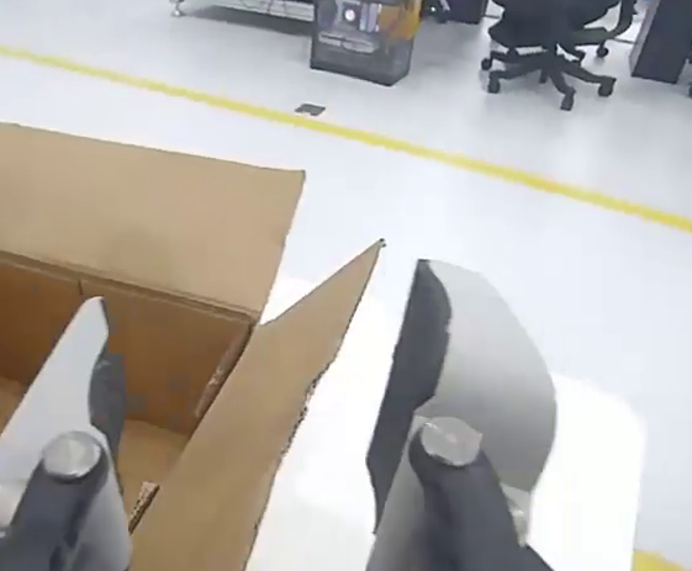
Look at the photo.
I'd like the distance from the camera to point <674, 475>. 1321 mm
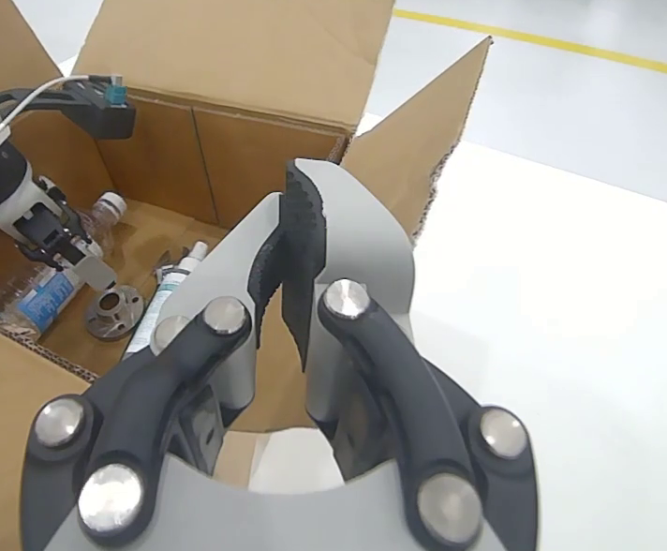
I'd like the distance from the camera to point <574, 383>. 383 mm
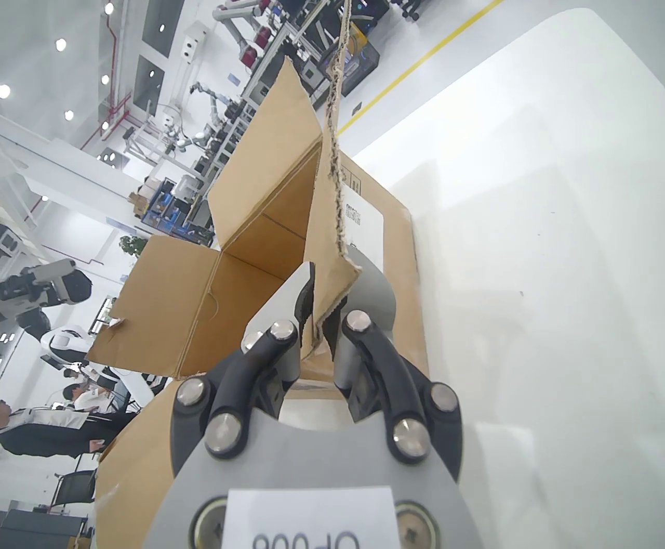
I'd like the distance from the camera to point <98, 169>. 4526 mm
